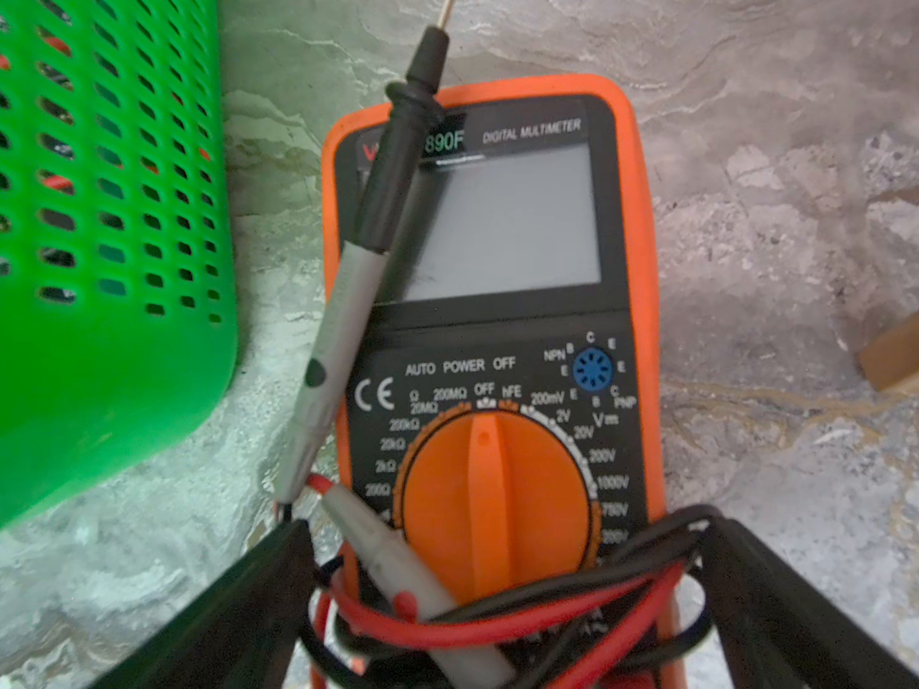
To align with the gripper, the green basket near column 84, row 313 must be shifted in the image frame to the right.
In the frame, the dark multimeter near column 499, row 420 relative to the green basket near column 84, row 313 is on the right.
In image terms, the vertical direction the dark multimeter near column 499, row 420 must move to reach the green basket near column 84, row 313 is up.
